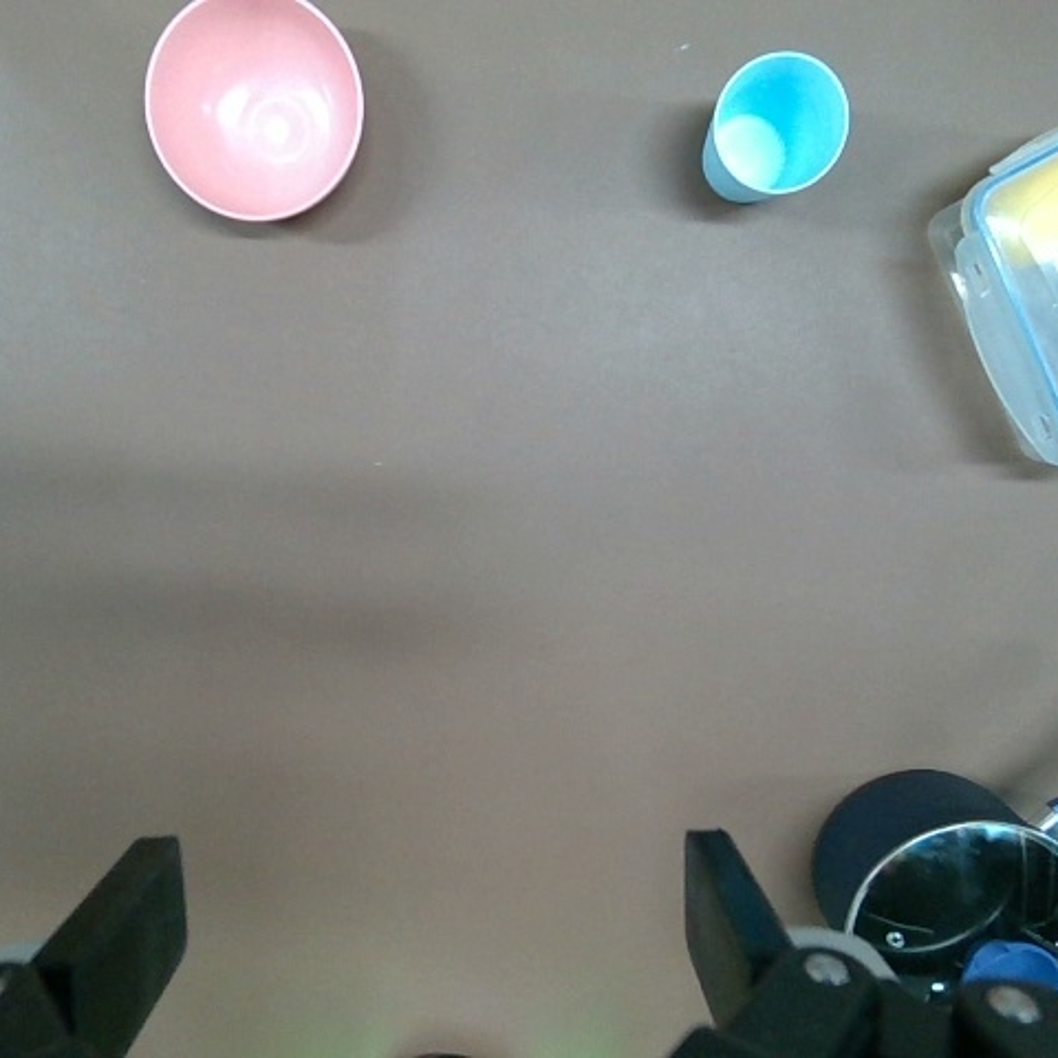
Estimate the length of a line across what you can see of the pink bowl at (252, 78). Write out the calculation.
Real size ~ 13.5 cm
Opposite edges: (146, 111), (362, 111)
Size in the image = 362 - 146 = 216 px
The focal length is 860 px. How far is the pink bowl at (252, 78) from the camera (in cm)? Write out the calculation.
Depth = focal length * real size / size in the image = 860 * 13.5 / 216 = 53.8 cm
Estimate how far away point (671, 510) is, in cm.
60.7
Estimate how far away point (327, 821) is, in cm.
66.3
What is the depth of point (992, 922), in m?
0.621
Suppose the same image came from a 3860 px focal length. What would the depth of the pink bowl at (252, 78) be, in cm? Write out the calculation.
Depth = focal length * real size / size in the image = 3860 * 13.5 / 216 = 241.2 cm
